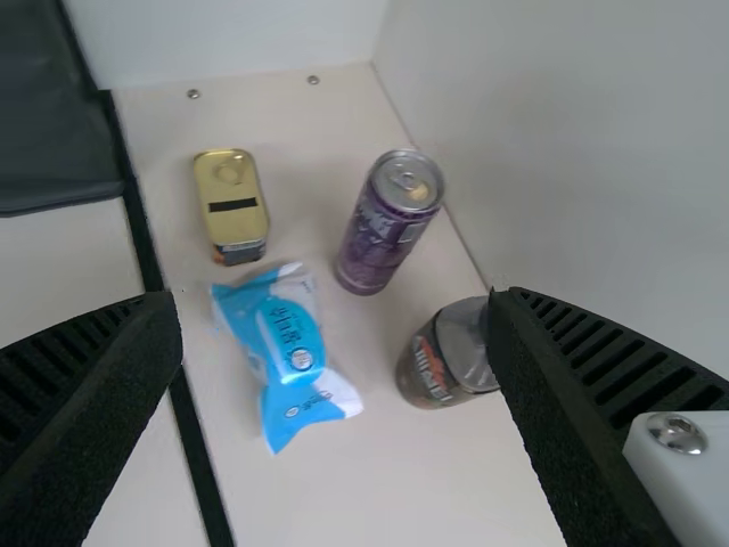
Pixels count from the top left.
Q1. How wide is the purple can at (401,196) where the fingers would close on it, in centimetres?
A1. 5.3

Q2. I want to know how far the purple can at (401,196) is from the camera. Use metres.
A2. 0.309

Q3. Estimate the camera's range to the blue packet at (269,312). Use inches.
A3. 13.8

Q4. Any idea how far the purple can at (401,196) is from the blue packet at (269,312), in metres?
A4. 0.137

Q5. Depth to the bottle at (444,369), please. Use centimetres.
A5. 31.1

